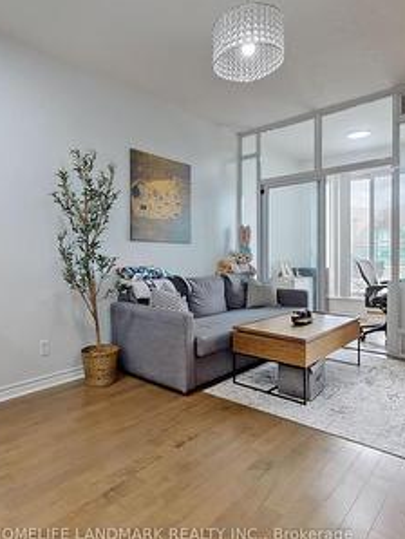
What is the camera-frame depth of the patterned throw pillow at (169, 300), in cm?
313.9
